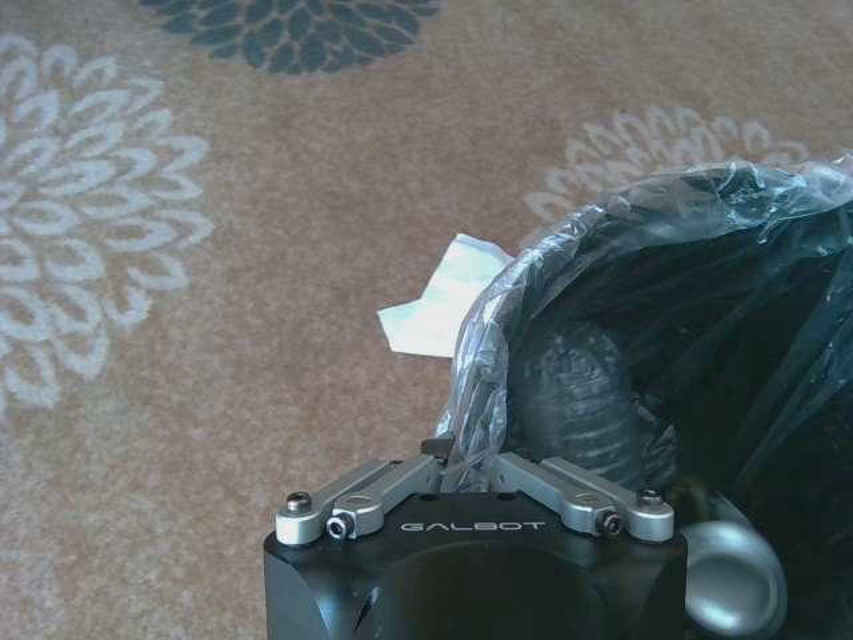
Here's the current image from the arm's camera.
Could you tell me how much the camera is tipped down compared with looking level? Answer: 64°
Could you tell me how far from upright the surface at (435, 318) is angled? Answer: 89°
